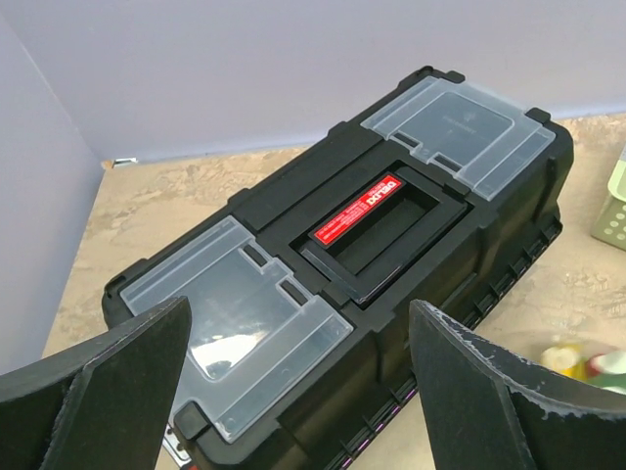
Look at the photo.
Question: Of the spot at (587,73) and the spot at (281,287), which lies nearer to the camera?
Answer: The spot at (281,287)

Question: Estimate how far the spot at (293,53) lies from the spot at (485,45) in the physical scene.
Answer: 27.2cm

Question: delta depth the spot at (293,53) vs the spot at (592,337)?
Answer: 12.9cm

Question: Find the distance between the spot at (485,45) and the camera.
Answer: 59.1cm

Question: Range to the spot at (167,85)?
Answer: 62.2cm

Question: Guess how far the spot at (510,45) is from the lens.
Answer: 59.3cm

